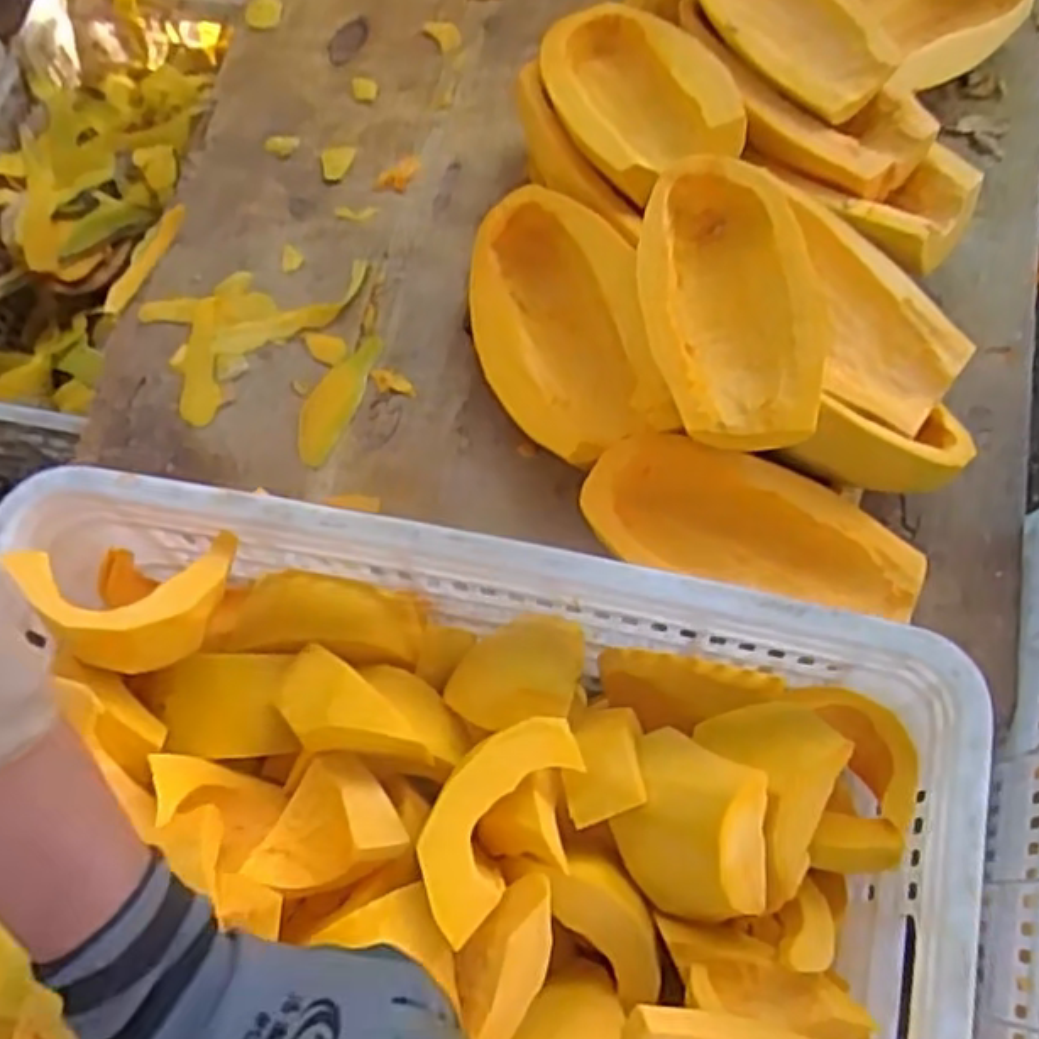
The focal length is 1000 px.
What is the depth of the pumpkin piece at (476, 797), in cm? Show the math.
Edge pixels: (566, 719), (436, 923)
Physical span: about 12.1 cm
Span in pixels = sqrt((566 - 436)^2 + (923 - 719)^2) = 242 px
Depth = focal length * physical span / span in pixels = 1000 * 12.1 / 242 = 50.0 cm
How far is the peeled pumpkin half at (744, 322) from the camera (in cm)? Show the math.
Edge pixels: (690, 158), (778, 450)
Physical span: about 19.3 cm
Span in pixels = sqrt((778 - 690)^2 + (450 - 158)^2) = 305 px
Depth = focal length * physical span / span in pixels = 1000 * 19.3 / 305 = 63.3 cm
